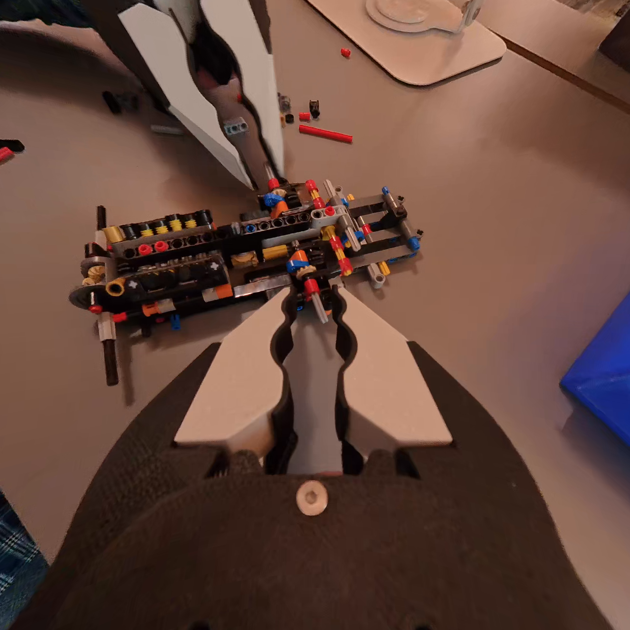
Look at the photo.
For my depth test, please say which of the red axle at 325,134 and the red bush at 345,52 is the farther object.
The red bush is the more distant one.
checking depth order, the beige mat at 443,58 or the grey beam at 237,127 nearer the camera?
Should be the grey beam.
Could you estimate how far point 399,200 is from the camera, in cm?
About 19.4 centimetres from the camera.
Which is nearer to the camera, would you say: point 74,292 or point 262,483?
Point 262,483 is nearer.
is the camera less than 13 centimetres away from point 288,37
No
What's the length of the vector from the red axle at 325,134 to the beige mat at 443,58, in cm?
About 18.9 centimetres apart.
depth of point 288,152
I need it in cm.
Estimated at 22.2 centimetres.
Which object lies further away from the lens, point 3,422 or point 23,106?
That's point 23,106.
